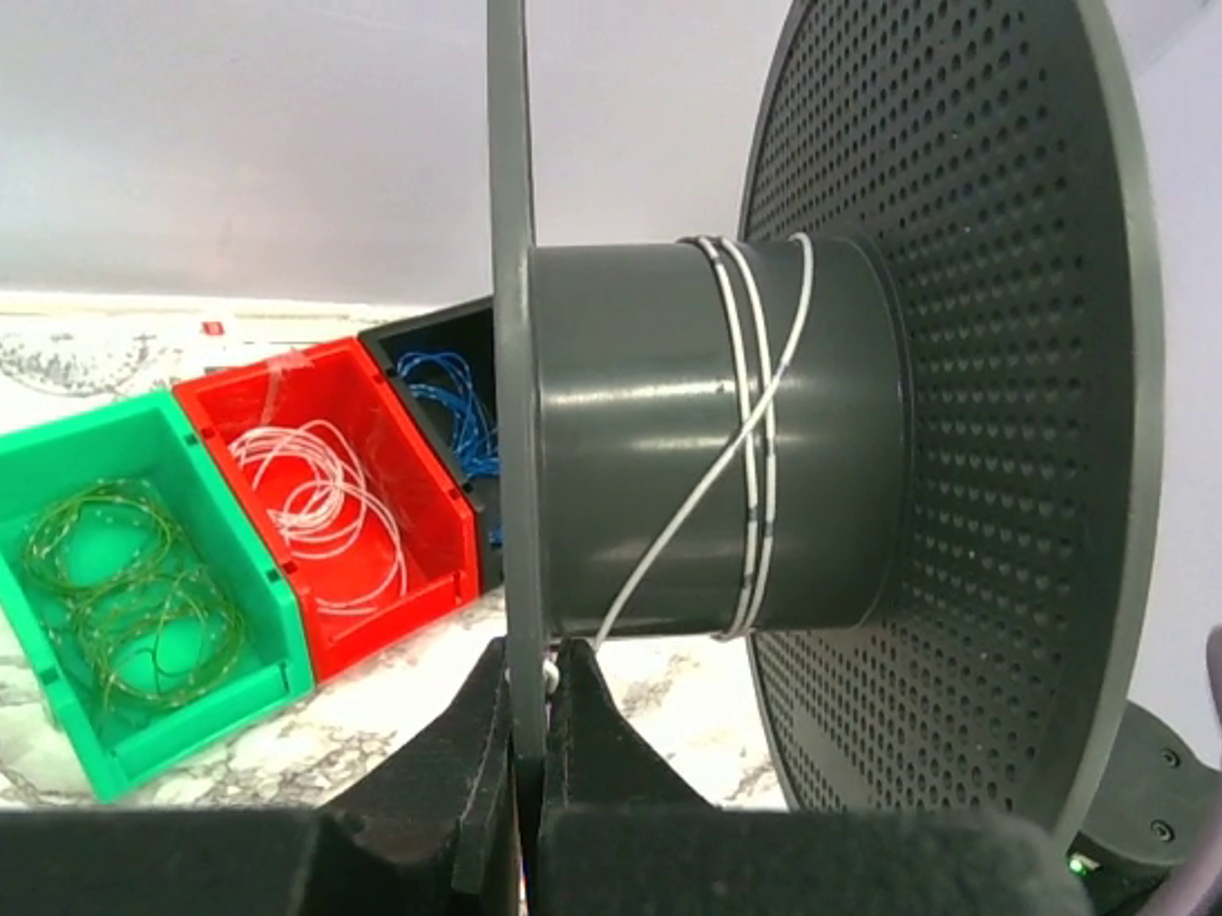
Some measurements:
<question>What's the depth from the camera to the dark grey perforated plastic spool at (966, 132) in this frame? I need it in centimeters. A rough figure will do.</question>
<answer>It's 12 centimeters away.</answer>
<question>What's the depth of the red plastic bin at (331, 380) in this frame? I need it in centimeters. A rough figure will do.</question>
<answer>It's 56 centimeters away.</answer>
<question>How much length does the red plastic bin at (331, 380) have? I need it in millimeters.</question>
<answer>I'd guess 181 millimeters.</answer>
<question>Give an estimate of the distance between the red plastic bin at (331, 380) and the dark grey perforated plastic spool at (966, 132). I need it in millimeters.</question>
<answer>roughly 487 millimeters</answer>
